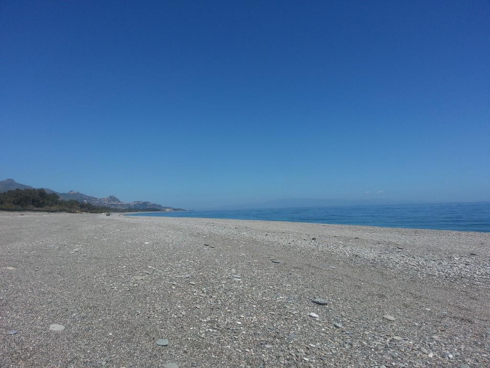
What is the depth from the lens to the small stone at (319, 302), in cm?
478.9
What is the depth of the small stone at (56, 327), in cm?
350.4
